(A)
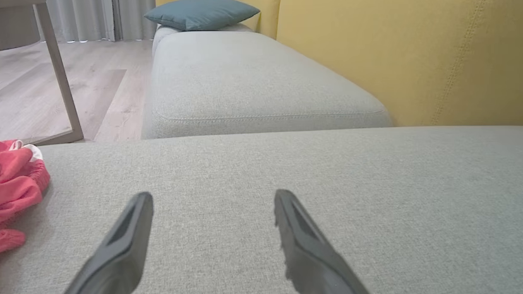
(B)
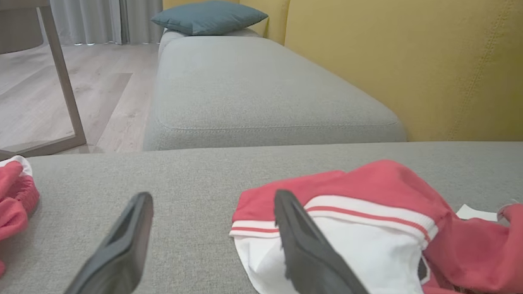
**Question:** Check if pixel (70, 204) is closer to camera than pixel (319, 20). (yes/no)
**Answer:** Yes

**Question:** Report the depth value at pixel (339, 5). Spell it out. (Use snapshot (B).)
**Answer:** One hundred twelve centimetres

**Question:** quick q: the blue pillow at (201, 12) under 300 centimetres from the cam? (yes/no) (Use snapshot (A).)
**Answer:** Yes

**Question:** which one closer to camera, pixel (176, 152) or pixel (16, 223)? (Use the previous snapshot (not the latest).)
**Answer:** Pixel (16, 223)

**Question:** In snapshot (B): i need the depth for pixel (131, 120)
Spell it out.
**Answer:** One hundred forty-five centimetres

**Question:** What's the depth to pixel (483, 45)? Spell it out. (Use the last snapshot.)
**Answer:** Sixty-three centimetres

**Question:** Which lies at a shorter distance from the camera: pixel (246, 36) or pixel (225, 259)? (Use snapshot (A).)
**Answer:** Pixel (225, 259)

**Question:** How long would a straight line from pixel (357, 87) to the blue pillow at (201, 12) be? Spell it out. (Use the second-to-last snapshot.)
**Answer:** One hundred nine centimetres

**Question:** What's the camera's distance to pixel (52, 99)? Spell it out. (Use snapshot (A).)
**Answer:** One hundred sixty-two centimetres

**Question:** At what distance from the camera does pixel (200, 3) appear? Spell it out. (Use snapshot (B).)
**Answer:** One hundred seventy-nine centimetres

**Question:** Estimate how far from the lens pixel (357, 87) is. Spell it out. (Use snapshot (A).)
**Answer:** Eighty-eight centimetres

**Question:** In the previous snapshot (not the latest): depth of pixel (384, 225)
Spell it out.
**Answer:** Thirty centimetres

